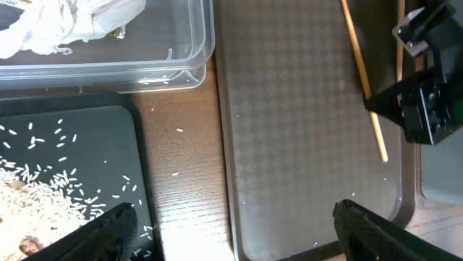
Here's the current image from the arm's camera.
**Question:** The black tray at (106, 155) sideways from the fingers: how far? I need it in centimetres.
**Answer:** Left 12.4 centimetres

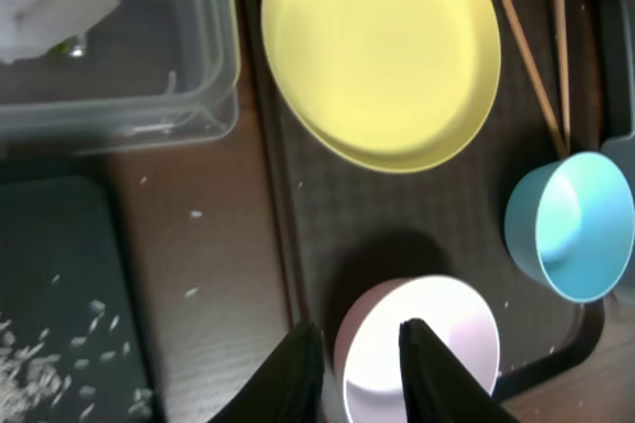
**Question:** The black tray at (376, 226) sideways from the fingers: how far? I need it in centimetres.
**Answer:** Right 1.5 centimetres

